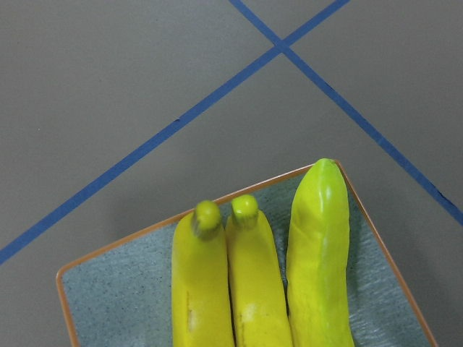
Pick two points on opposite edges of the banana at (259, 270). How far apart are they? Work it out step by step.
Real size ~ 3.2 cm
Edges: (229, 274), (278, 269)
Size in the image = sqrt((278 - 229)**2 + (274 - 269)**2) = 49 px
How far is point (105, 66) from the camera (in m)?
0.327
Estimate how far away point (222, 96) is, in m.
0.327
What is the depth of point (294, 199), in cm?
22.7
